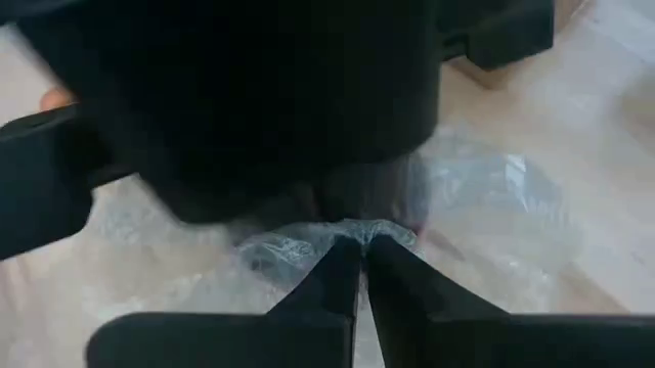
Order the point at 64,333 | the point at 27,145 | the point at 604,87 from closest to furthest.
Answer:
the point at 27,145
the point at 64,333
the point at 604,87

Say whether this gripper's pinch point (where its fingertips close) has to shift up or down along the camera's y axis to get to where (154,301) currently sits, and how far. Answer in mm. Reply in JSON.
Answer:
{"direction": "down", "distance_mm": 57}

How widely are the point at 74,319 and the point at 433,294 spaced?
0.241 metres

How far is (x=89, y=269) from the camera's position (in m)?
0.223

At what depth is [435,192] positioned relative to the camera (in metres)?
0.248

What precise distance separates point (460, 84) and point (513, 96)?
0.046 m

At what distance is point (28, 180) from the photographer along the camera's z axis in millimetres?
84

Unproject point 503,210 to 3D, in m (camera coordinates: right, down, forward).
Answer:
(0.129, 0.018, 0.244)

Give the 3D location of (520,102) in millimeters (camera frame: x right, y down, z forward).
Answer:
(165, -71, 283)

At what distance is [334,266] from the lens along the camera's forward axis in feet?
0.252

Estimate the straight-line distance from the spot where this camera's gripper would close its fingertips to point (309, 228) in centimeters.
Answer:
3.1

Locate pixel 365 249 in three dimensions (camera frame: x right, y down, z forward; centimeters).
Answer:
(1.1, 1.8, 9.2)

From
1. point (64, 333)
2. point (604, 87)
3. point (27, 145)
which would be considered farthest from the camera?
point (604, 87)

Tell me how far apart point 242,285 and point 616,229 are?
262 millimetres

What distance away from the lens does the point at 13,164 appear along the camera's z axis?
0.269ft

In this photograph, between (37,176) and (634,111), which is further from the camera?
(634,111)

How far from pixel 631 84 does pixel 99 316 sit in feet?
1.485

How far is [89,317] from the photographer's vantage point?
0.209 meters

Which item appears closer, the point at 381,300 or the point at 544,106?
the point at 381,300

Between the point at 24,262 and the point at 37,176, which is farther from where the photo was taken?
the point at 24,262

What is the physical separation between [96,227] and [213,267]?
94 mm

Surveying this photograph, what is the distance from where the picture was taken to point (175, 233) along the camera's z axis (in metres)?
0.235

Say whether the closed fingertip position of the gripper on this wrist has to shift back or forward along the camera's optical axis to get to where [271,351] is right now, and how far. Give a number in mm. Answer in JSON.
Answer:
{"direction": "back", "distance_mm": 74}

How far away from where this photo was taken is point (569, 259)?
0.224m

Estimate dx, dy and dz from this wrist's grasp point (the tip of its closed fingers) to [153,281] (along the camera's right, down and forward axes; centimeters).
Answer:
(-12.7, 4.6, 11.1)

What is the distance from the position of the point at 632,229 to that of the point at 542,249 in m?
0.066

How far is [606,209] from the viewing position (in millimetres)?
237
